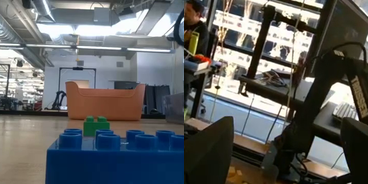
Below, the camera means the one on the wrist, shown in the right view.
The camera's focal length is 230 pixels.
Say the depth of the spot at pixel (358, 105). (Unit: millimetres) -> ~502 millimetres
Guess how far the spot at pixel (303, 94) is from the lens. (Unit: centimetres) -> ~124.0 centimetres
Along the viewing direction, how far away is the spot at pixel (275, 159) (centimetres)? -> ~72.1 centimetres
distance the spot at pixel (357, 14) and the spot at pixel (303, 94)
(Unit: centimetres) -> ~49.6 centimetres
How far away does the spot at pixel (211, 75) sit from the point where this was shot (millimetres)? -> ~2466 millimetres
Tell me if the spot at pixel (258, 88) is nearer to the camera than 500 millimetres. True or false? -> false
